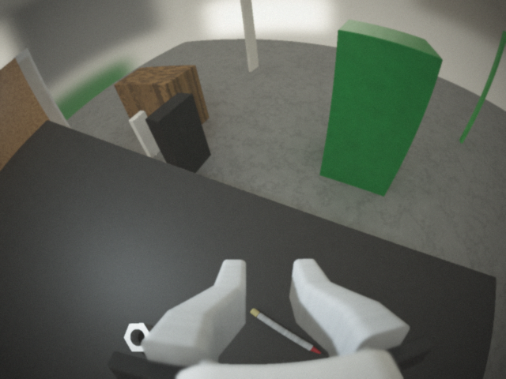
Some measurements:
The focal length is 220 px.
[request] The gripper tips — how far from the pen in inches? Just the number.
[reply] 7.5
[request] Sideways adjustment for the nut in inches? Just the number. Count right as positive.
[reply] -6.4
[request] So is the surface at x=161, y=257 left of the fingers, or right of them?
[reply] left
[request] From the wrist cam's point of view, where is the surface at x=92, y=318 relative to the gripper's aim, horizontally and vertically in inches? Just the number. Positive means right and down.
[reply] [-10.0, +7.7]
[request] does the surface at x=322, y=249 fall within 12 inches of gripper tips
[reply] Yes.
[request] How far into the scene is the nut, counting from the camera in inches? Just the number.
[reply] 8.8
